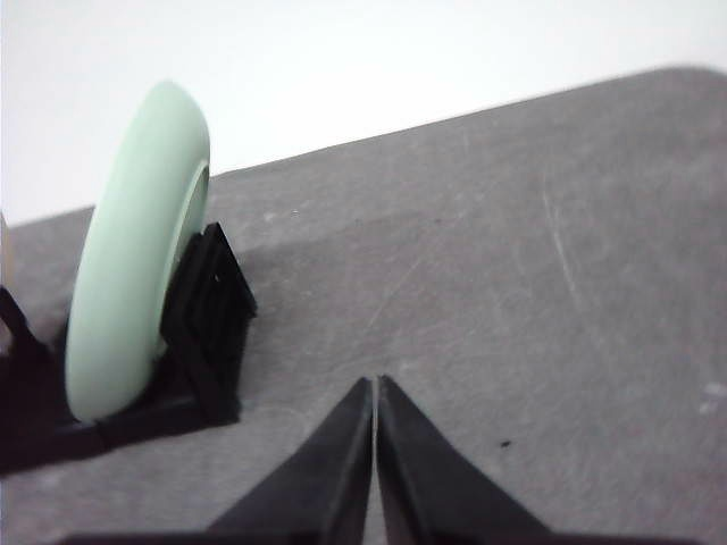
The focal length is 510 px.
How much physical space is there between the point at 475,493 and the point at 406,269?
0.32 metres

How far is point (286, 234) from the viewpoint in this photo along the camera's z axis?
1.649ft

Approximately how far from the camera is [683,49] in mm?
636

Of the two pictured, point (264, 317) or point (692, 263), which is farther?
point (264, 317)

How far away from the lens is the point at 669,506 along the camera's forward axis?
207 millimetres

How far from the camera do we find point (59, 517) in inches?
10.95

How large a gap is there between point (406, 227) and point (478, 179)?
10.0 cm

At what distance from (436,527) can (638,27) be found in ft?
2.35

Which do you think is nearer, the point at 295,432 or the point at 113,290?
the point at 113,290

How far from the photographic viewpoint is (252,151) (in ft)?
2.30

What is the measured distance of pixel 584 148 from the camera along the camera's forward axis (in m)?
0.50

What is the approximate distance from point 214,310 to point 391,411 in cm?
24.1

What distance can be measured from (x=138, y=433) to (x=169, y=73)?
0.50 meters

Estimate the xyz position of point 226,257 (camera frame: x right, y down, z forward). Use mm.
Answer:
(-104, -10, 364)

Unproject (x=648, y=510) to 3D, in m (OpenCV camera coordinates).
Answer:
(0.111, 0.097, 0.208)

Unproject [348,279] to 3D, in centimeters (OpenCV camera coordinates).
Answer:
(-2.0, 0.7, 40.7)

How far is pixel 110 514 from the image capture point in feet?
0.89

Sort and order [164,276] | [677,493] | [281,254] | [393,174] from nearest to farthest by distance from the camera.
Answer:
1. [677,493]
2. [164,276]
3. [281,254]
4. [393,174]

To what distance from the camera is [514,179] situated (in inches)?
18.98

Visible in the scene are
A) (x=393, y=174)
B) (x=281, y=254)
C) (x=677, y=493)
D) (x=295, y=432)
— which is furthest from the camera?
(x=393, y=174)

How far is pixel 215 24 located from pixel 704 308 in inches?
23.38

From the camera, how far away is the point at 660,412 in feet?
0.80

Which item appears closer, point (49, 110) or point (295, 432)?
point (295, 432)
